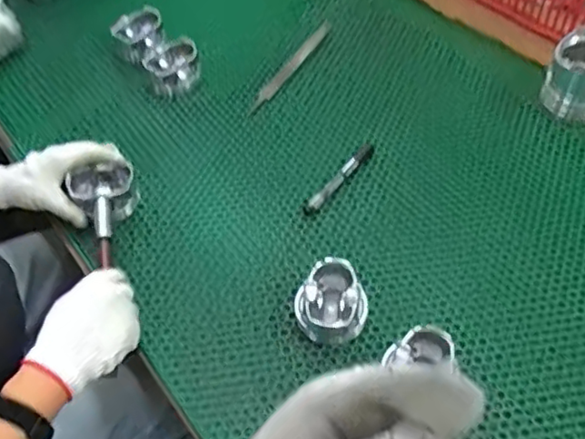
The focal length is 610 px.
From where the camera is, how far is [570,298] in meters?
0.69

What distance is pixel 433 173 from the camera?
81.5cm

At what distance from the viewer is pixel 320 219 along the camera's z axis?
30.25 inches

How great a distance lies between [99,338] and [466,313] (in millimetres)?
398

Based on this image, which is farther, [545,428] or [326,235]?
[326,235]

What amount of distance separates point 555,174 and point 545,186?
0.03 m

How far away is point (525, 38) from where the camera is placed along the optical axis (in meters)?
0.96

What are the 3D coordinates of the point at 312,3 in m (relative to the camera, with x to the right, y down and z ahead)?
(0.035, -0.367, 1.033)

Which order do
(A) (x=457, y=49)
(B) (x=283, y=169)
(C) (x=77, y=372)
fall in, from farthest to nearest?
(A) (x=457, y=49), (B) (x=283, y=169), (C) (x=77, y=372)

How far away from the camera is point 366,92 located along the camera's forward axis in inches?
35.90

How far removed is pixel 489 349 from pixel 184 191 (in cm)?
43.0

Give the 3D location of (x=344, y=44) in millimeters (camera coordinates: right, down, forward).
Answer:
(83, -278, 969)

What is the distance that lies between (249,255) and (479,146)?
0.35 meters

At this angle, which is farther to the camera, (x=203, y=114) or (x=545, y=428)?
(x=203, y=114)

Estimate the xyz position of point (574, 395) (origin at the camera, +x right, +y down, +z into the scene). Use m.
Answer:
(0.291, 0.182, 0.630)

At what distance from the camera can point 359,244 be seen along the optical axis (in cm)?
75.0

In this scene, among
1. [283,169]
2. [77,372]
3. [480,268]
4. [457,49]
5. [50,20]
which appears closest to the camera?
[77,372]

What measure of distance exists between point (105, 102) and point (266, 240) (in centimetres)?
34.9

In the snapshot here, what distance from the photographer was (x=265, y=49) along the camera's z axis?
38.49 inches

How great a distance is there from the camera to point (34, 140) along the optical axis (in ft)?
2.82

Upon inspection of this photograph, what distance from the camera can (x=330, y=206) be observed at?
0.78 meters

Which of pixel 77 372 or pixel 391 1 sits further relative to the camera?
pixel 391 1

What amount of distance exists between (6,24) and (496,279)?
2.679ft
